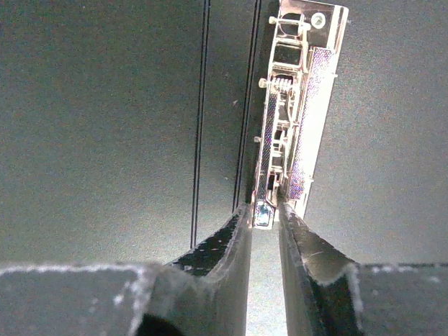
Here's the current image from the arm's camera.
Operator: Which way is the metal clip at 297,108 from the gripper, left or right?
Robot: Right.
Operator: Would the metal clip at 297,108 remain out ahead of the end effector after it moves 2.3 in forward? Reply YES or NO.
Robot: NO.
